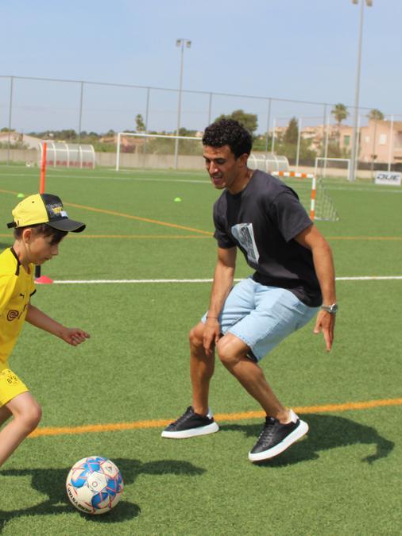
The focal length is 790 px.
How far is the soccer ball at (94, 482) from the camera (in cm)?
370.7
